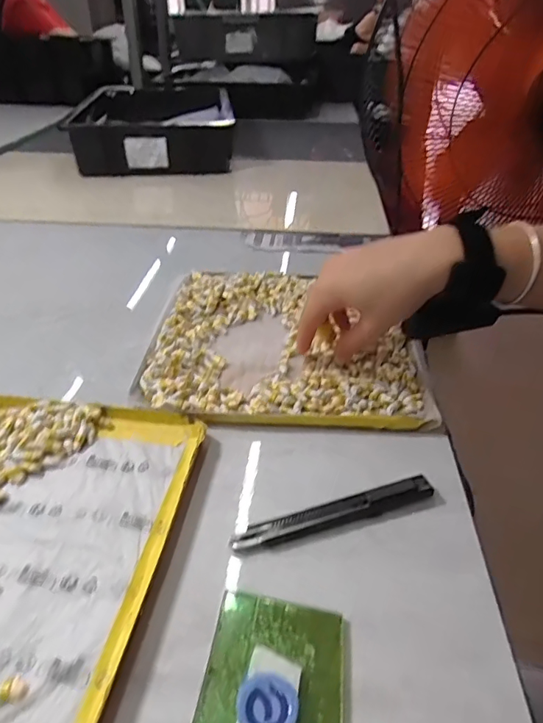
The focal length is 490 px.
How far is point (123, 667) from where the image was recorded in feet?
0.78

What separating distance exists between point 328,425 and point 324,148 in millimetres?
1108

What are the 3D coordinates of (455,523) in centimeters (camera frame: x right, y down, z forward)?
(11.4, 10.1, 30.4)

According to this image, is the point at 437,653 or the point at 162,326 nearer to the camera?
the point at 437,653

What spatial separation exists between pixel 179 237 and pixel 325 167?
51.8cm

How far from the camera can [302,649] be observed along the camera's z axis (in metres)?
0.24

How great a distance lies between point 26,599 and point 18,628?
0.01 meters

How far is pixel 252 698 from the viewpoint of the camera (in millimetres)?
221

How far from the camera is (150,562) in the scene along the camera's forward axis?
0.28 meters

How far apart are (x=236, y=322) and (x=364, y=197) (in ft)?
2.24

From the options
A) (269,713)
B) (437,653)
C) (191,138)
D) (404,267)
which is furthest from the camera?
(191,138)

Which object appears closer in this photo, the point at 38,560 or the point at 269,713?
the point at 269,713

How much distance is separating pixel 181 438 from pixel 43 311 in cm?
23.7

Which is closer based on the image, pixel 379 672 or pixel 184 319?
pixel 379 672

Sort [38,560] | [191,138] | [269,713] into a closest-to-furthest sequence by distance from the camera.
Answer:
[269,713], [38,560], [191,138]

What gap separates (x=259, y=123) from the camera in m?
1.21

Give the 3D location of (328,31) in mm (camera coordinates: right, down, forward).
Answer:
(247, -1430, 2110)

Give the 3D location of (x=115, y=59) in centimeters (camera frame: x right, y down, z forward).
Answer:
(-46.9, -90.8, 146.3)

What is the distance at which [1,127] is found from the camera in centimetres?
139.2

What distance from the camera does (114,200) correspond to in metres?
0.90

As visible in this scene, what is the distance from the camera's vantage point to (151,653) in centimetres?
24.2

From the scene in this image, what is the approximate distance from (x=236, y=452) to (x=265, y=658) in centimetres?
14.1

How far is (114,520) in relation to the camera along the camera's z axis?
0.982 ft
